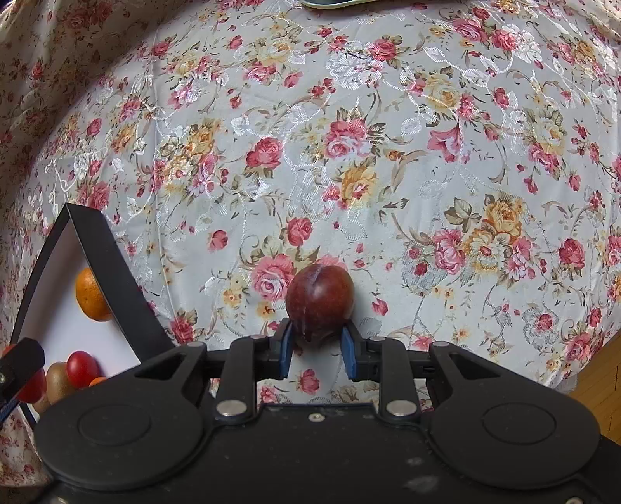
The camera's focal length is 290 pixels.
From the camera's viewpoint, the closer of the plum and the cloth is the plum.
The Euclidean distance from the plum seen at column 320, row 297 to the cloth seen at column 388, row 175 measures 8.4 centimeters.
To grasp the plum, the gripper must open about 3.2 centimeters.
